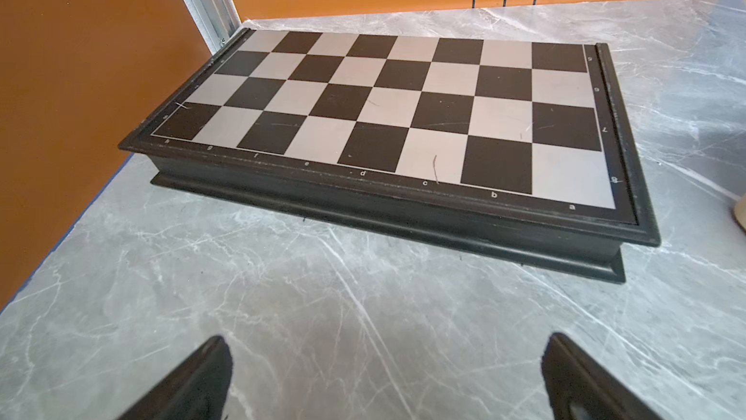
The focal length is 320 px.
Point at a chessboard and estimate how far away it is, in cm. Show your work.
Location: (477, 126)
Endpoints: (155, 111), (619, 137)
Apparent size = sqrt((619 - 155)^2 + (137 - 111)^2) = 465 px
Real size: about 30.5 cm
Depth = focal length * real size / apparent size = 320 * 30.5 / 465 = 21.0 cm
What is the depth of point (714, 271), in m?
0.166
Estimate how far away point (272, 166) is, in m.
0.190
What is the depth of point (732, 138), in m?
0.220
